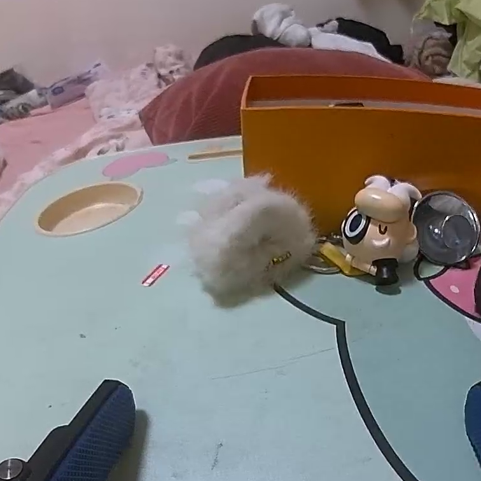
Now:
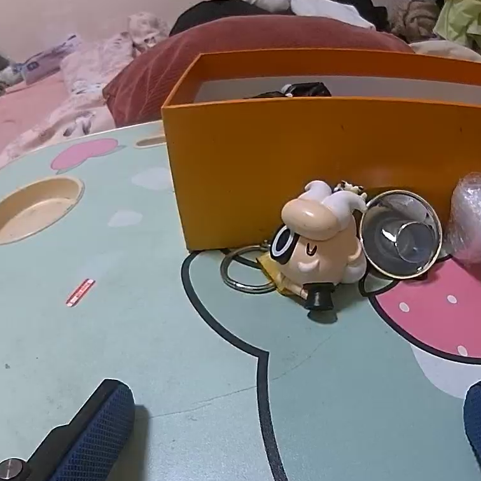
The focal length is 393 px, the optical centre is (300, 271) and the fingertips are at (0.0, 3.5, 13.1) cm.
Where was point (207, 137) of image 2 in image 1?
[281, 138]
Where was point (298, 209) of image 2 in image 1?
[369, 195]
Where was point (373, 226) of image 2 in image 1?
[421, 222]
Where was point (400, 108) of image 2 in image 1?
[443, 119]
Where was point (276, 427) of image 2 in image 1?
[359, 378]
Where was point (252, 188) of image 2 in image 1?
[320, 183]
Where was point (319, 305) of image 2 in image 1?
[387, 278]
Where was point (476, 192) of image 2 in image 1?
out of view
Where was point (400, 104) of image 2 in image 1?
[443, 115]
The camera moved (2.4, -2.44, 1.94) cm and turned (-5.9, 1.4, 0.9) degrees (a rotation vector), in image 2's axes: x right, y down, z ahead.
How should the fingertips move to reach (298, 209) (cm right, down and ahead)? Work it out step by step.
Same point in image 1: (369, 195)
Lens distortion: small
With the camera's turn undone = (369, 195) rotated by (5.9, -1.4, -0.9) degrees = (359, 151)
Shift in x = 359 − 298 = 61 px
Pixels from centre = 359 − 300 = 59 px
Depth = (focal length × move right − pixels from centre × move ahead) / shift = (393 × 2.4 − 59 × 1.94) / 61 = (943.2 − 114.46) / 61 = 828.74 / 61 = 13.6 cm
Right of the camera = (x − centre x) × depth / focal length = (298 − 300) × 13.6 / 393 = -0.1 cm
Down from the camera = (y − centre y) × depth / focal length = (209 − 271) × 13.6 / 393 = -2.1 cm
Offset = (right, down, depth) − fingertips = (-0.1, -2.1, 13.6) − (0.0, 3.5, 13.1) = (-0.1, -5.6, 0.5) cm
Between the fingers? no
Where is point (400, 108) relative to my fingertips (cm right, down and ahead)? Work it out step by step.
Same point in image 1: (443, 119)
Lens distortion: too large to triangulate
Depth ≈ 13.5 cm
Right of the camera ≈ 3.7 cm
Down from the camera ≈ -6.1 cm
Offset = (right, down, depth) − fingertips = (3.7, -6.1, 13.5) − (0.0, 3.5, 13.1) = (3.7, -9.6, 0.4) cm
Between the fingers? no
